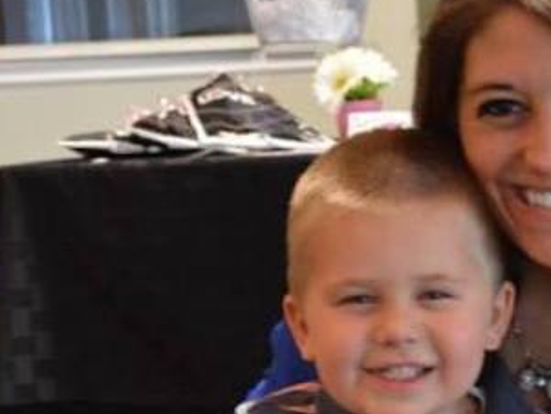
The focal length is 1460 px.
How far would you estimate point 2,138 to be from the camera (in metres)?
3.70

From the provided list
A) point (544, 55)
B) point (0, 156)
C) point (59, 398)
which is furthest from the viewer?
point (0, 156)

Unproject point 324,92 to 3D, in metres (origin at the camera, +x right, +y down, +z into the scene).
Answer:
(0.07, -0.16, 2.06)

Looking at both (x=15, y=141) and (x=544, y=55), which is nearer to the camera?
(x=544, y=55)

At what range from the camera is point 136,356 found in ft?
5.84

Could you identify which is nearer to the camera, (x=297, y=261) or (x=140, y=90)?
(x=297, y=261)

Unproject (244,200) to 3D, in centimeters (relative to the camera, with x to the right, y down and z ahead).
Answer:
(-4, -1, 176)

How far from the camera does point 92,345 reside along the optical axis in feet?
5.85

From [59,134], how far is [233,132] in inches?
76.7

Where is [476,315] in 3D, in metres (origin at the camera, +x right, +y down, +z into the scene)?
(0.15, 0.08, 1.05)

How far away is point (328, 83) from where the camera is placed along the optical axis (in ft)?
6.75

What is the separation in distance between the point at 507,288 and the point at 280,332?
0.92 feet

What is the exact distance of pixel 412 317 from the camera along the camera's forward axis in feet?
3.36

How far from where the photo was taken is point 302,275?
3.53 ft

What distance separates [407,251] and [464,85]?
6.2 inches

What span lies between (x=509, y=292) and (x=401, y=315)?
0.36ft

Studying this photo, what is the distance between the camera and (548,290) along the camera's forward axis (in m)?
1.24

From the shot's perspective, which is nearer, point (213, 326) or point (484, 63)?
point (484, 63)

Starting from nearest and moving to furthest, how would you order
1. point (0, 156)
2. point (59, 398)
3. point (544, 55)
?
point (544, 55) < point (59, 398) < point (0, 156)

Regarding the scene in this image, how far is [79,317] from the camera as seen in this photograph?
5.87 feet

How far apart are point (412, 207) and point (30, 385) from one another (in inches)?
32.5

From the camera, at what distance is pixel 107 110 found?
3.78 m

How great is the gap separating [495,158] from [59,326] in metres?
0.84
